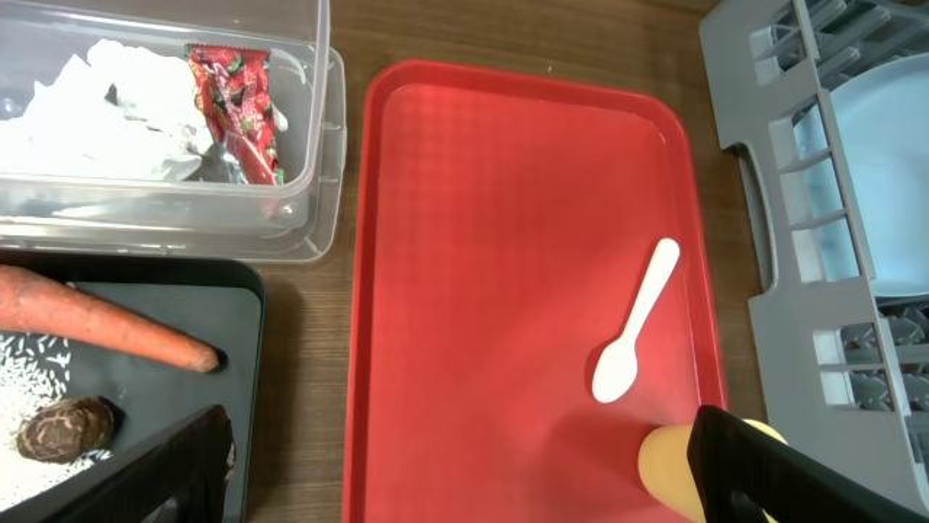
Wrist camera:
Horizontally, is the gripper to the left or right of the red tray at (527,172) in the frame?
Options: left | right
left
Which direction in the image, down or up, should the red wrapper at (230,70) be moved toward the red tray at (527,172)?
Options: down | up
down
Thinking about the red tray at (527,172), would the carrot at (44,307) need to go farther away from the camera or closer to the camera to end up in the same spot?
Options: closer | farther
farther
